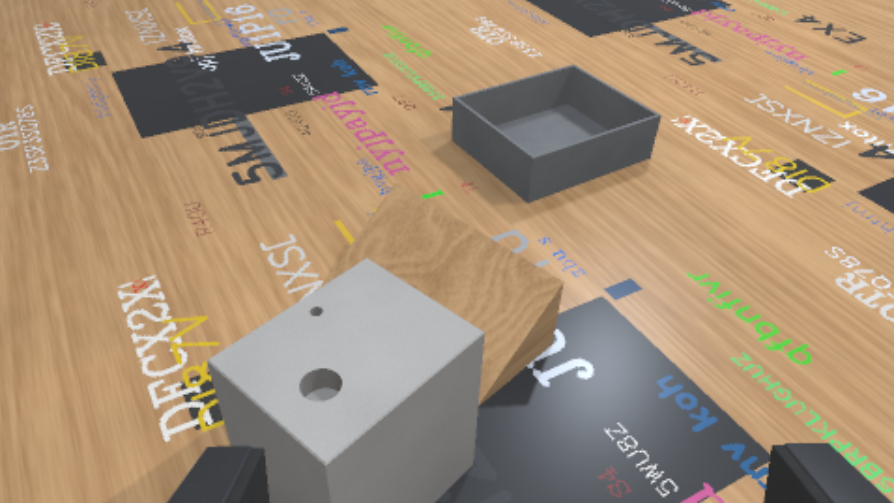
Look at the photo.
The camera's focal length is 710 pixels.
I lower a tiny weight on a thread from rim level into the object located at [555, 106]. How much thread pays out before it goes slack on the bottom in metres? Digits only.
0.027
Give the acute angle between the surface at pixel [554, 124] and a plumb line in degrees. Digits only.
90
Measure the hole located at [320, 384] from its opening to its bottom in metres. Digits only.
0.009
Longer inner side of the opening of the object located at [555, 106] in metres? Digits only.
0.088
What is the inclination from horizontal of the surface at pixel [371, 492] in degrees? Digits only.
90
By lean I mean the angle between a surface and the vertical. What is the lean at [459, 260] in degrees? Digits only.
53
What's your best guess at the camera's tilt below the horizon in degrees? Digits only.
39
